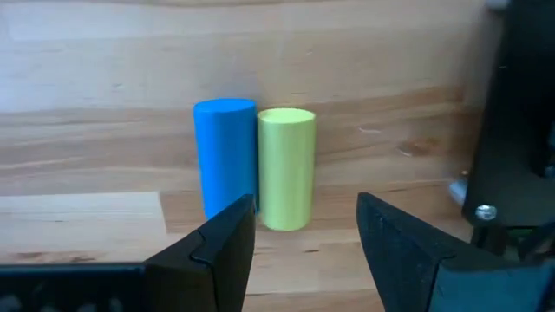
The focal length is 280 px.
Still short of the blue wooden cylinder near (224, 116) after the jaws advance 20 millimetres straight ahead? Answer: yes
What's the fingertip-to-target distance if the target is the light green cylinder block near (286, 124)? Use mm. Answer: 41 millimetres
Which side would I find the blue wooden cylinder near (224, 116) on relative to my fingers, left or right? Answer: left
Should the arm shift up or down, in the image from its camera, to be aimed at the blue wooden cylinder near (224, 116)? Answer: up
